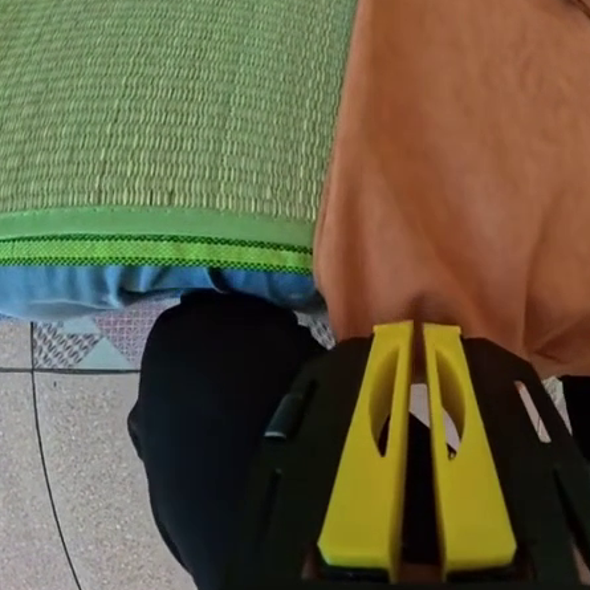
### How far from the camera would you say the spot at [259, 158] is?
Approximately 23.8 cm.

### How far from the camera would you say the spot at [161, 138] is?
Approximately 22.8 cm.

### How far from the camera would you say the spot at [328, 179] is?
Approximately 23.2 cm.

